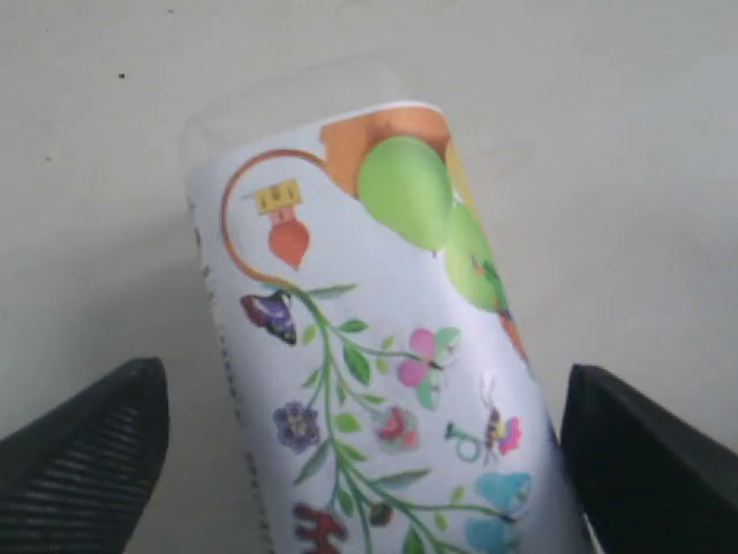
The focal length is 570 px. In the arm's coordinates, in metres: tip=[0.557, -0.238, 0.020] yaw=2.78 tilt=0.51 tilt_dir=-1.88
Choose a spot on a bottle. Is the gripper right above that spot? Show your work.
Bottle: pixel (398, 435)
Spot straight below the gripper: (374, 402)
Error right in the picture ≈ 0.005 m
Error up in the picture ≈ -0.001 m
Picture right, in the arm's axes = (cos(yaw), sin(yaw)) = (cos(2.78), sin(2.78)) = (-0.935, 0.354)
Picture up, in the arm's axes = (-sin(yaw), cos(yaw)) = (-0.354, -0.935)
Move = error right × picture right + error up × picture up = 0.005 × (-0.935, 0.354) + (-0.001) × (-0.354, -0.935) = (-0.004, 0.003) m
New position = tip + move = (0.557, -0.238) + (-0.004, 0.003) = (0.553, -0.235) m
Distance to move = √((-0.004)² + 0.003²) = 0.005 m
Lined up (within 0.02 m)? 0.005 < 0.02, so yes
